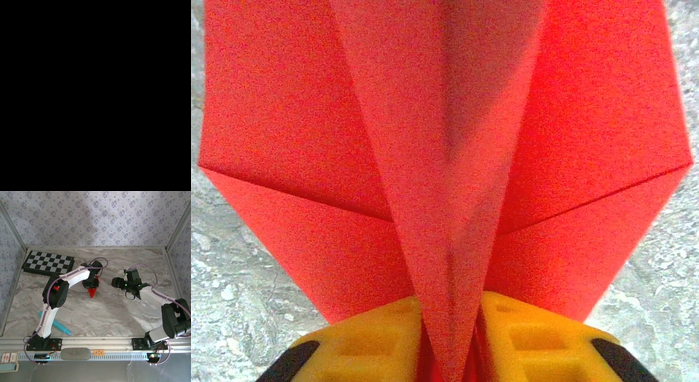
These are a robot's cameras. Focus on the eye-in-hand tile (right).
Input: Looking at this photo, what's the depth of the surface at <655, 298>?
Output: Approximately 9.5 cm.
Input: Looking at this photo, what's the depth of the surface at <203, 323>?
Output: Approximately 9.2 cm.
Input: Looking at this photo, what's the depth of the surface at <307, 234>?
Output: Approximately 8.0 cm.
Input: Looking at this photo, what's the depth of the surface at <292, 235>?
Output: Approximately 8.0 cm.
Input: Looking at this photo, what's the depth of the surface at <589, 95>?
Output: Approximately 7.0 cm.
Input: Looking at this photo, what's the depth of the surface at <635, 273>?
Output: Approximately 9.1 cm.
